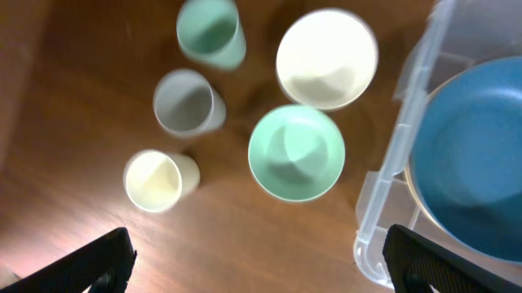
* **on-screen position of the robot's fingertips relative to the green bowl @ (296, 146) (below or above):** Below.
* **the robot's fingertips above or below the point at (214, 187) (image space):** Below.
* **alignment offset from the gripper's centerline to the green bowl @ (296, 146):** 4.9 cm to the right, 9.2 cm down.
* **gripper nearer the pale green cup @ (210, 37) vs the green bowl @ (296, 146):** The green bowl.
